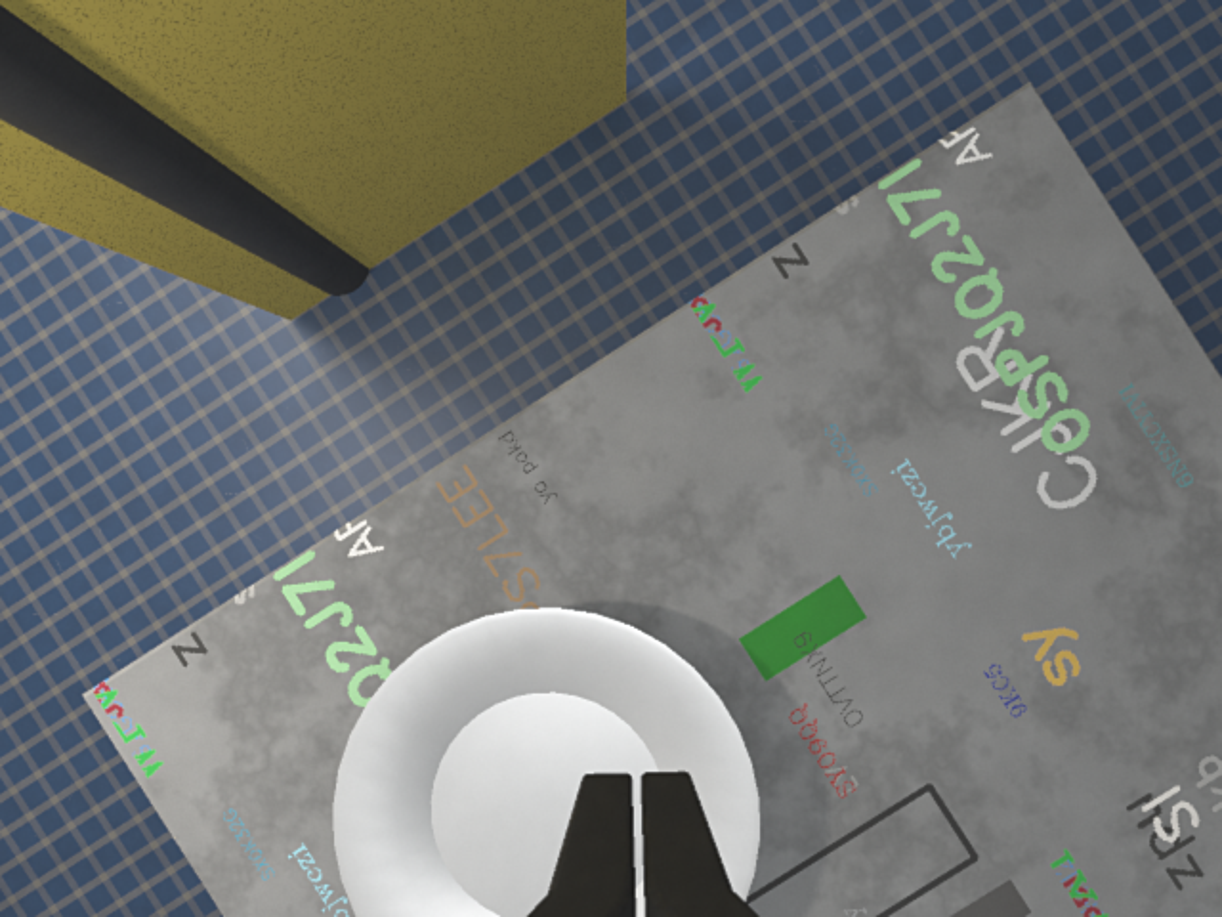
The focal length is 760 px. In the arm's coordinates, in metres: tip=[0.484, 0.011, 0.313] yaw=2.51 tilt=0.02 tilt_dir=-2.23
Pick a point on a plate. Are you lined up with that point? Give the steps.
Plate: at (514, 759)
Spot straight below the gripper: (629, 565)
Error right in the image: about -0.055 m
Error up in the image: about -0.085 m
Image right, in the arm's axes = (cos(yaw), sin(yaw)) = (cos(2.51), sin(2.51)) = (-0.807, 0.590)
Image up, in the arm's axes = (-sin(yaw), cos(yaw)) = (-0.590, -0.807)
Move = error right * image right + error up * image up = -0.055 * (-0.807, 0.590) + (-0.085) * (-0.590, -0.807) = (0.095, 0.036) m
Goal = tip + move = (0.484, 0.011) + (0.095, 0.036) = (0.579, 0.047) m
Distance to move = sqrt(0.095^2 + 0.036^2) = 0.102 m
Lined up (within 0.02 m)? 0.102 >= 0.02, so no
